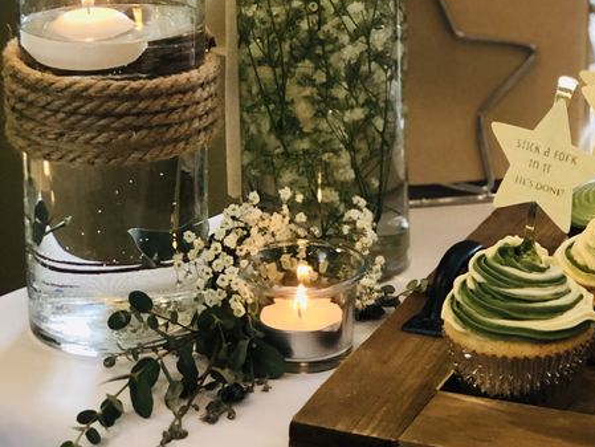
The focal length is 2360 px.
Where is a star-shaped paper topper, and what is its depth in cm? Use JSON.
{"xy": [545, 162], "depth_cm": 113.6}
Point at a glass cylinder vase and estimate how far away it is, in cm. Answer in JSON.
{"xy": [324, 17], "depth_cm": 121.9}
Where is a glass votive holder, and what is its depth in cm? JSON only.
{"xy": [111, 1], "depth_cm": 120.7}
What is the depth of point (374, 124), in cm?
125.2
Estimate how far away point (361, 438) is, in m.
1.080
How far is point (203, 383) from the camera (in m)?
1.152
